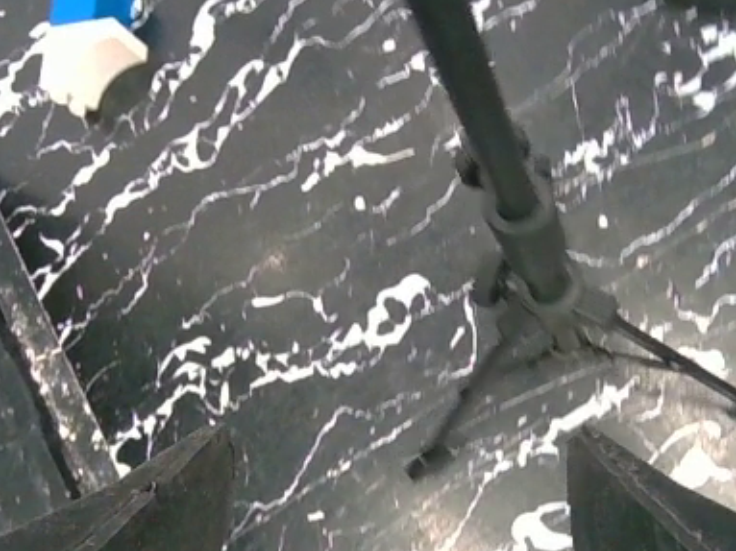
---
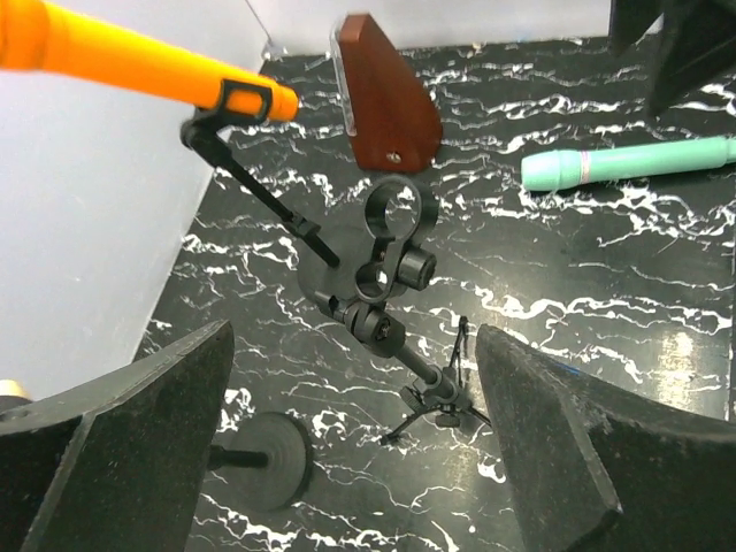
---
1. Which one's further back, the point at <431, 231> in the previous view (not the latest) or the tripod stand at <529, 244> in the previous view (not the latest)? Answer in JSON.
{"estimate": "point at <431, 231> in the previous view (not the latest)"}
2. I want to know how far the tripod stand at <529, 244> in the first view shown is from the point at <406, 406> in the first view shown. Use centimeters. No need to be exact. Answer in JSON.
{"estimate_cm": 17}
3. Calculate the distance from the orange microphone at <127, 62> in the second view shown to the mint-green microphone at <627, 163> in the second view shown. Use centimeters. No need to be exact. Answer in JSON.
{"estimate_cm": 49}
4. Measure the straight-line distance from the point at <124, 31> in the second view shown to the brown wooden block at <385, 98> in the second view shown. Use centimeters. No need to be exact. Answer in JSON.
{"estimate_cm": 31}
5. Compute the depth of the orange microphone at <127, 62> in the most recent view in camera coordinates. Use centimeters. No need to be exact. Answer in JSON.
{"estimate_cm": 27}
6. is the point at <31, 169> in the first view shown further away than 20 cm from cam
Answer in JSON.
{"estimate": true}
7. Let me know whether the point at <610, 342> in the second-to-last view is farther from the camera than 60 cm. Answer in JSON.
{"estimate": false}
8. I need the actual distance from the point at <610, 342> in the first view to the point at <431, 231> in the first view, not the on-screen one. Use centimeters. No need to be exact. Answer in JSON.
{"estimate_cm": 11}
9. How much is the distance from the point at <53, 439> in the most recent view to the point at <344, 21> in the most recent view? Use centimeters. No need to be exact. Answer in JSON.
{"estimate_cm": 51}
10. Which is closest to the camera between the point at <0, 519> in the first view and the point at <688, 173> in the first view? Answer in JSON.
{"estimate": "point at <688, 173> in the first view"}
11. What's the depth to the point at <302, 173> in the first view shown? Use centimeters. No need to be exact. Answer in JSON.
{"estimate_cm": 42}
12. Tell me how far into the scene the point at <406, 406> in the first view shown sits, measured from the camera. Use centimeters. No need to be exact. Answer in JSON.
{"estimate_cm": 37}
